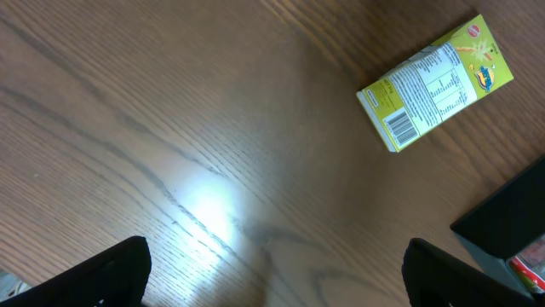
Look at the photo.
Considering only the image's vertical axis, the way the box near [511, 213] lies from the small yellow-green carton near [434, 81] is down.
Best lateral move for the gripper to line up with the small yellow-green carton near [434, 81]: right.
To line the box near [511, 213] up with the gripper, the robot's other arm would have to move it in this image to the left.
